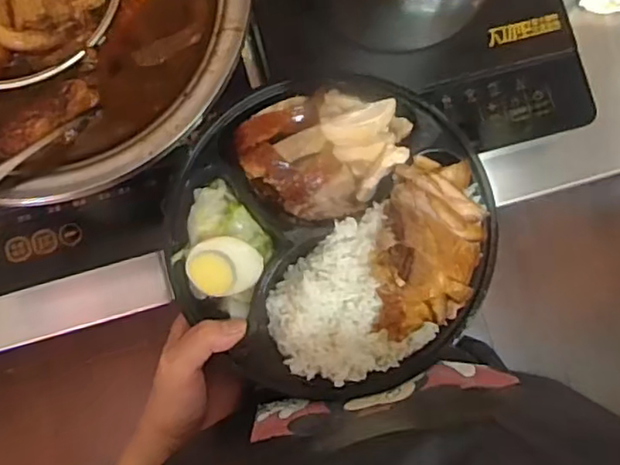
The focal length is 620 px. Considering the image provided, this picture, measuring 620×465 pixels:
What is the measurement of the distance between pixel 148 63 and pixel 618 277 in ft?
4.738

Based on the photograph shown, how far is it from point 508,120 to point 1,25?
42.2cm

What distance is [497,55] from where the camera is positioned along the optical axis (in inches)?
22.65

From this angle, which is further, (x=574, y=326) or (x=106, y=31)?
(x=574, y=326)

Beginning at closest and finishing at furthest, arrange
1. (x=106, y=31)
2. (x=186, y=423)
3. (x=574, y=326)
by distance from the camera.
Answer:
(x=186, y=423) < (x=106, y=31) < (x=574, y=326)

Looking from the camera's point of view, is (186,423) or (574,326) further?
(574,326)

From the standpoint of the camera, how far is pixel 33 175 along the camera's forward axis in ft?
1.367

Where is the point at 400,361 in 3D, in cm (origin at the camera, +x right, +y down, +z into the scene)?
(5.7, 8.1, 39.1)

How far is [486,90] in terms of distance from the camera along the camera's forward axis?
571mm

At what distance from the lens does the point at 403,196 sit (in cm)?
38.6

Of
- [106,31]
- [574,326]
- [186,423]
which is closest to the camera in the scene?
[186,423]

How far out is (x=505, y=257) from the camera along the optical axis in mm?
1597

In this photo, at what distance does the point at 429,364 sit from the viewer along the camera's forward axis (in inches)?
15.24

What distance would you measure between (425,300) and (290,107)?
15.1 centimetres

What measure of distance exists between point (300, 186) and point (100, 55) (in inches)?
7.03

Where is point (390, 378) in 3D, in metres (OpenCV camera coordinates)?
(0.049, 0.090, 0.383)

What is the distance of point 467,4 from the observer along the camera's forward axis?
0.548 metres

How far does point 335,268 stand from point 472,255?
0.086 m

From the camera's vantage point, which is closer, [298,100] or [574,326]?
[298,100]

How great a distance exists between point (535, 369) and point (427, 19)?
1.234 meters

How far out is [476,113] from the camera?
1.863ft

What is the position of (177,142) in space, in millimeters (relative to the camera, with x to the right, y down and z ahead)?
(-90, -61, 415)

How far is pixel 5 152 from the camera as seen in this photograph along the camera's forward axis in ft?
1.401
